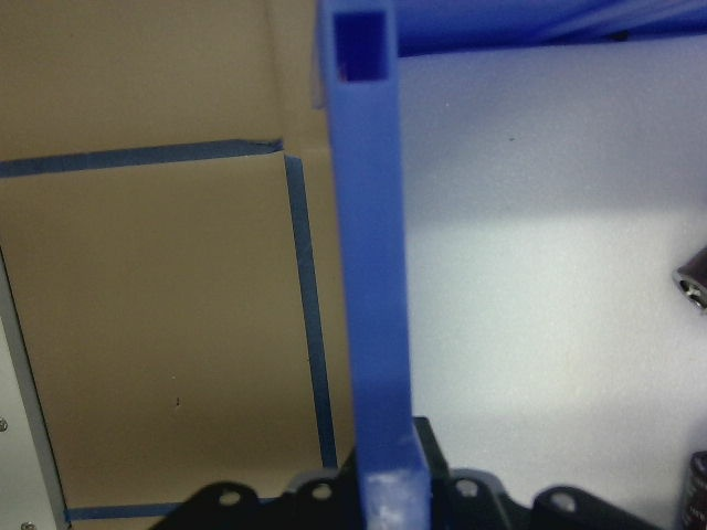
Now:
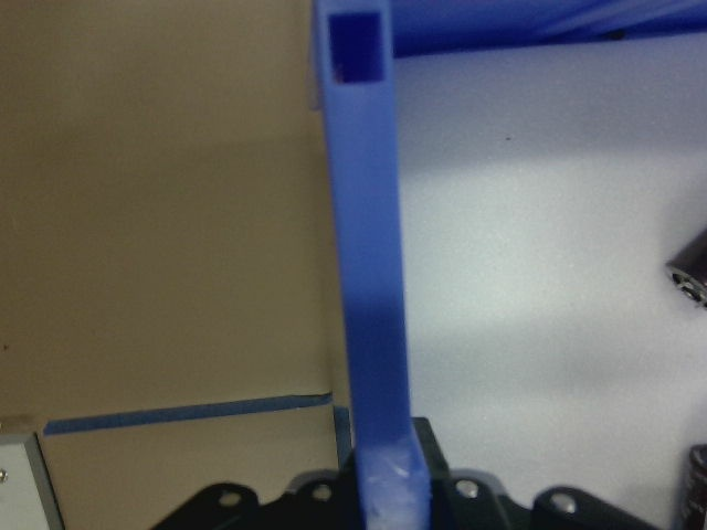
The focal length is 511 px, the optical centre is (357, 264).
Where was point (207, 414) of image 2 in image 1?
[152, 159]
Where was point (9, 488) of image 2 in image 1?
out of view
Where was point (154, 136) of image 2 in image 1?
out of view
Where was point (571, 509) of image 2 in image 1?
on the gripper
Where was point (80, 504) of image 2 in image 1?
[28, 261]
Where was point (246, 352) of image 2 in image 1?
[191, 85]
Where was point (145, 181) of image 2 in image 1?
out of view
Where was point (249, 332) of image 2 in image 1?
[192, 61]
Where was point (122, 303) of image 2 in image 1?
[64, 24]
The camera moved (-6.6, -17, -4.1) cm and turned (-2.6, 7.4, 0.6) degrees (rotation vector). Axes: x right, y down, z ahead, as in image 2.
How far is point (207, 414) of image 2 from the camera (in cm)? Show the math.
In image 1: (152, 159)
Lens distortion: small
Corrected for the turn = (152, 159) rotated by (2.6, -7.4, -0.6) degrees = (67, 130)
Parallax in y = 130 - 414 = -284 px
Pixels from centre = 130 - 264 = -134 px
Depth = (focal length * move down - pixels from centre * move ahead) / parallax = (511 * (-17) - (-134) * (-4.1)) / (-284) = (-8687 - 549.4) / (-284) = -9236.4 / (-284) = 32.5 cm
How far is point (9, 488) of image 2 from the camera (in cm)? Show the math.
In image 1: out of view, so can't triangulate
Depth by eye ~ 32.3 cm
